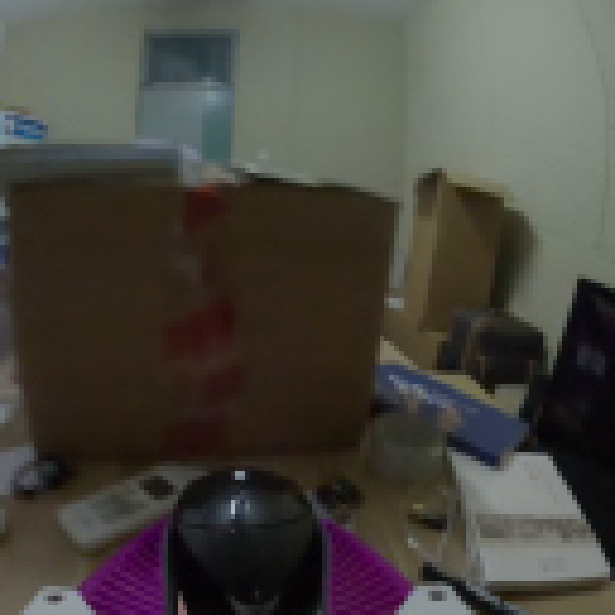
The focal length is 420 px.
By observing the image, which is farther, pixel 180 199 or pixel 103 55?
pixel 103 55

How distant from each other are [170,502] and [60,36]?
15.046ft

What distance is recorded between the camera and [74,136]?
3.293m

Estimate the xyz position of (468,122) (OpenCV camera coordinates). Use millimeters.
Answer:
(1155, -1299, 2556)

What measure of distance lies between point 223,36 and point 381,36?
156.5 cm

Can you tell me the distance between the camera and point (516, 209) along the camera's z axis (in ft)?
6.812

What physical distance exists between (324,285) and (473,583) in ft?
1.110

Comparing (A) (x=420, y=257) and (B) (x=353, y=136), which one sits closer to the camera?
(A) (x=420, y=257)

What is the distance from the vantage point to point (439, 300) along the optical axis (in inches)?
85.00

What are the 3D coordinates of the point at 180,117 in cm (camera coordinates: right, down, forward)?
(-107.7, -177.6, 345.2)

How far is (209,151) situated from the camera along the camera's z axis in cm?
357.0

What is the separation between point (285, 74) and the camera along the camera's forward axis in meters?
3.531

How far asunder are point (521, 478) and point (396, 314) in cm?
203.1

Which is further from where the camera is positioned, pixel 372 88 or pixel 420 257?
pixel 372 88

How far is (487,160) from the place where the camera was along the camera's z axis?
235.2 cm

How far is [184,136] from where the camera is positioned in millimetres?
3497

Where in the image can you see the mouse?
(247, 564)

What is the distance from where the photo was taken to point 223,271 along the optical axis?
0.414 m
